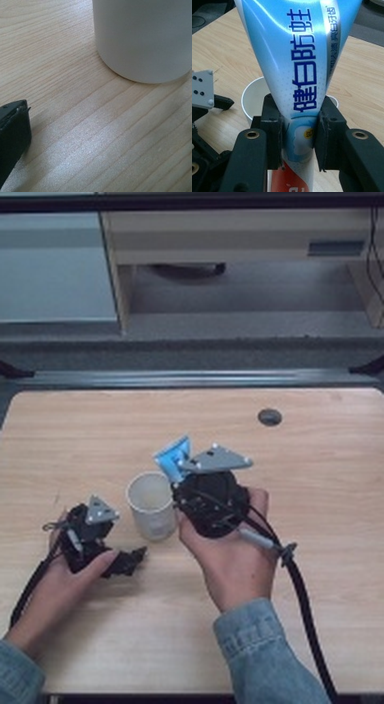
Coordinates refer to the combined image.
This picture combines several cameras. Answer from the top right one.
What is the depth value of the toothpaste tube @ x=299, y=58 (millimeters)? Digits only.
73
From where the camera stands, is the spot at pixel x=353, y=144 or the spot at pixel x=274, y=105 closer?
spot at pixel x=353, y=144
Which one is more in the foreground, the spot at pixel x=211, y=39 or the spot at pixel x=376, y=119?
spot at pixel x=376, y=119
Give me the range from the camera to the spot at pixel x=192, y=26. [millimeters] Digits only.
1545
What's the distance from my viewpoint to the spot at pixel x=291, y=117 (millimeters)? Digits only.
82
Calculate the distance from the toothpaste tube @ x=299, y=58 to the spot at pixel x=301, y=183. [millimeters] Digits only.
66
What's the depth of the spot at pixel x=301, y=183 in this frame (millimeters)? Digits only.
96
